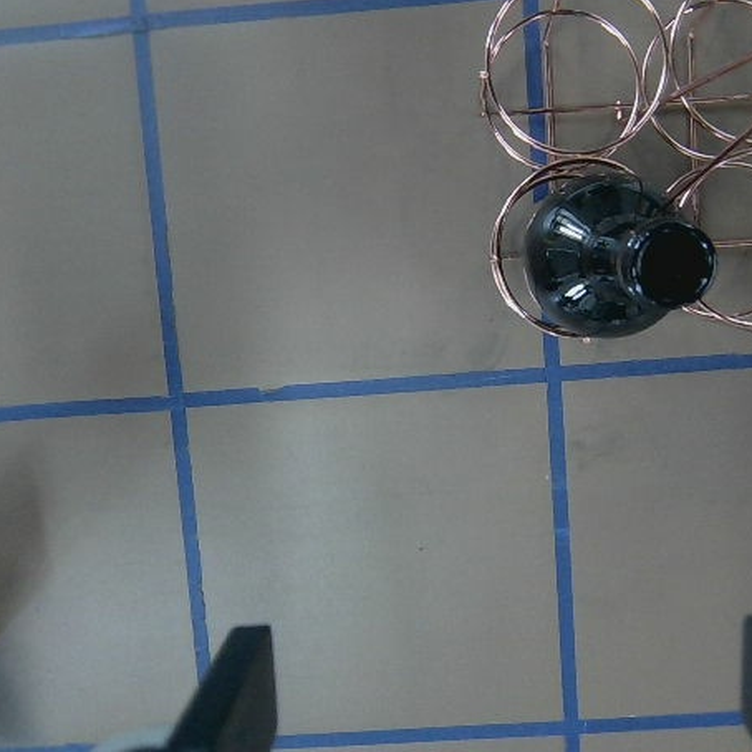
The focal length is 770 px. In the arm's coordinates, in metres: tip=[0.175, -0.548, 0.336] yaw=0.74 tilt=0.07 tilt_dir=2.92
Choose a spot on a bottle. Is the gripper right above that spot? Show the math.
Bottle: pixel (653, 267)
Spot straight below the gripper: (487, 425)
Error right in the image: about 0.049 m
Error up in the image: about 0.081 m
Image right, in the arm's axes = (cos(yaw), sin(yaw)) = (cos(0.74), sin(0.74)) = (0.738, 0.674)
Image up, in the arm's axes = (-sin(yaw), cos(yaw)) = (-0.674, 0.738)
Move = error right * image right + error up * image up = 0.049 * (0.738, 0.674) + 0.081 * (-0.674, 0.738) = (-0.018, 0.093) m
Target = tip + move = (0.175, -0.548) + (-0.018, 0.093) = (0.157, -0.455) m
Distance to move = sqrt((-0.018)^2 + 0.093^2) = 0.095 m
Lined up (within 0.02 m)? 0.095 >= 0.02, so no
